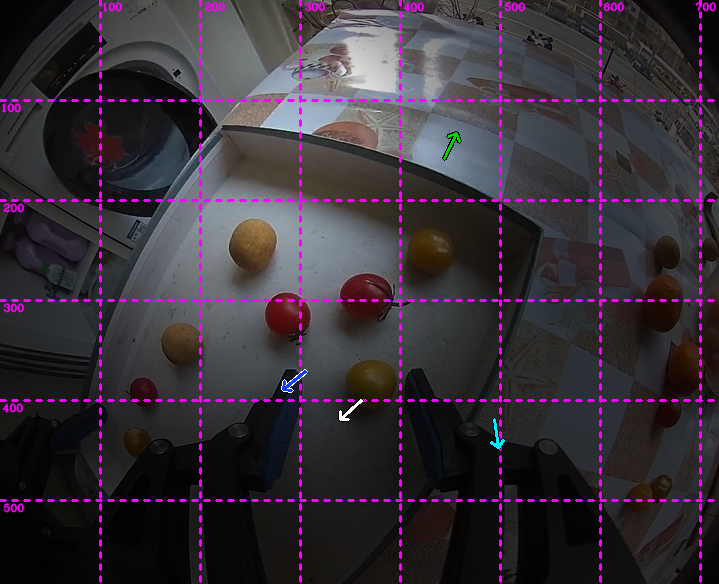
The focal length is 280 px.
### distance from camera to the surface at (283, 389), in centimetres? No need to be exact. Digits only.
10

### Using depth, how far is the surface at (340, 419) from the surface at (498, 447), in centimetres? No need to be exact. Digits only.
8

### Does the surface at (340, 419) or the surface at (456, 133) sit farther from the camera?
surface at (456, 133)

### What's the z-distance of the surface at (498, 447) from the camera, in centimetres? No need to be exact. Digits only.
6

